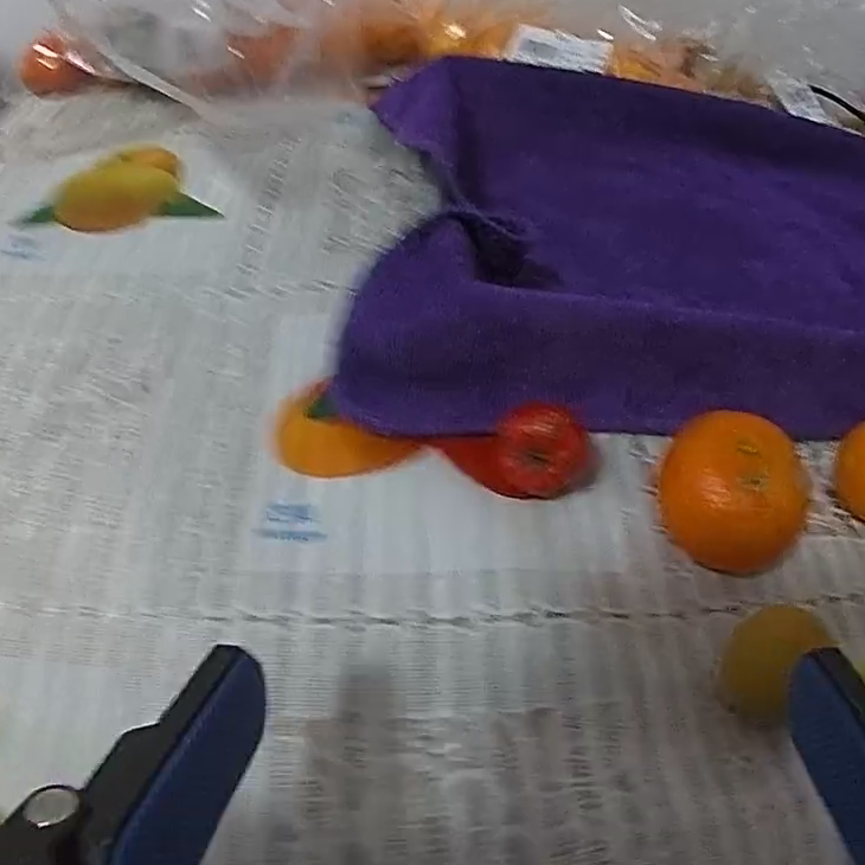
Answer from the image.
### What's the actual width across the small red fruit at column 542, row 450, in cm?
Approximately 2.5 centimetres.

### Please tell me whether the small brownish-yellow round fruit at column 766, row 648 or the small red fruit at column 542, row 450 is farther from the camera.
The small red fruit.

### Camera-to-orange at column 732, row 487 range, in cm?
Approximately 16.8 centimetres.

